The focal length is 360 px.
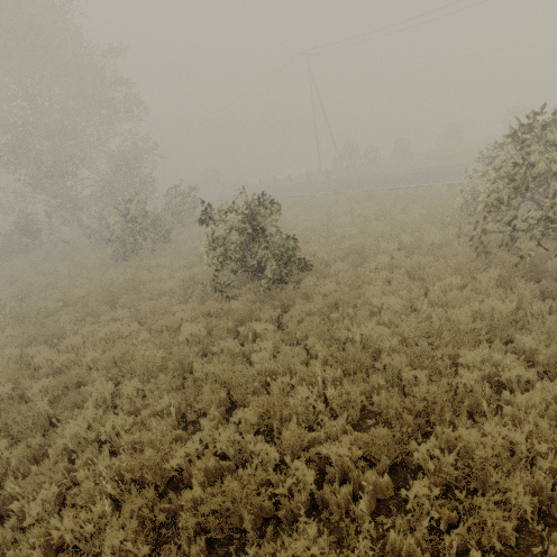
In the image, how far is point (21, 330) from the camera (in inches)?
427

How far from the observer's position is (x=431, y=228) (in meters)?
12.6

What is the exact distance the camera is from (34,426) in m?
6.21

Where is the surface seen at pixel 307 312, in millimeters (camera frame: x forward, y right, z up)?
(8501, 671, -824)

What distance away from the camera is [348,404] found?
520cm

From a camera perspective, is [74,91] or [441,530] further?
[74,91]

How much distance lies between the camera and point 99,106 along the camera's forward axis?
26.7 metres

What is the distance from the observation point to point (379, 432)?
4201mm

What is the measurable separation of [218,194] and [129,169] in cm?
1579

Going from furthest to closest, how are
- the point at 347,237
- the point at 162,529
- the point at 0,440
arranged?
the point at 347,237
the point at 0,440
the point at 162,529

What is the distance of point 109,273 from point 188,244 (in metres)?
4.13

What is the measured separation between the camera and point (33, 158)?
80.2 ft

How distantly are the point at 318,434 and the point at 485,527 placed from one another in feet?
6.94

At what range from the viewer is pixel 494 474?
3.50 m

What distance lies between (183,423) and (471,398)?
4462 mm

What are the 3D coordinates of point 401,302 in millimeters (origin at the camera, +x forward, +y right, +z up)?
(8053, 2729, -551)

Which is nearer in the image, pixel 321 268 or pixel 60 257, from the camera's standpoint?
pixel 321 268

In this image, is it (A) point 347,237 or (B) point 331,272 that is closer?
(B) point 331,272

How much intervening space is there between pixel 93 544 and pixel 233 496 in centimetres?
179

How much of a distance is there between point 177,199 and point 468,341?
2131 cm

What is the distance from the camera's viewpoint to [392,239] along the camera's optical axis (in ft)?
39.9

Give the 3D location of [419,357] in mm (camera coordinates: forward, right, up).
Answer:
(5793, 2262, -1283)

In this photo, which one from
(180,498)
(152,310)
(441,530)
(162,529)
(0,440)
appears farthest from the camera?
(152,310)
